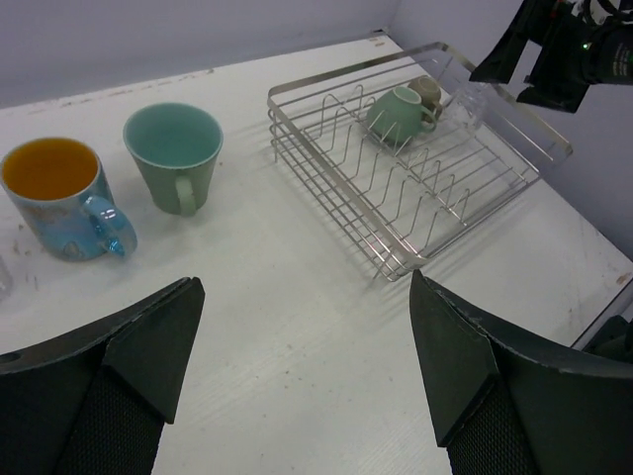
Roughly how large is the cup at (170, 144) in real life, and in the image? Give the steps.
Real size ≈ 12.3 cm
Edge pixels: (154, 201), (182, 104)
Size in pixels = sqrt((182 - 154)^2 + (201 - 104)^2) = 101 px
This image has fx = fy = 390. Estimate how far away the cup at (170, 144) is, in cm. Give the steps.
Distance = focal length * real size / size in pixels = 390 * 12.3 / 101 = 47.5 cm
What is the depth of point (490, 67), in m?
0.484
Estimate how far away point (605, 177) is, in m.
0.703
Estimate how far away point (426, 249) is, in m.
0.566
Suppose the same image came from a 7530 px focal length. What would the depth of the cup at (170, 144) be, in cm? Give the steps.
Distance = focal length * real size / size in pixels = 7530 * 12.3 / 101 = 917.0 cm
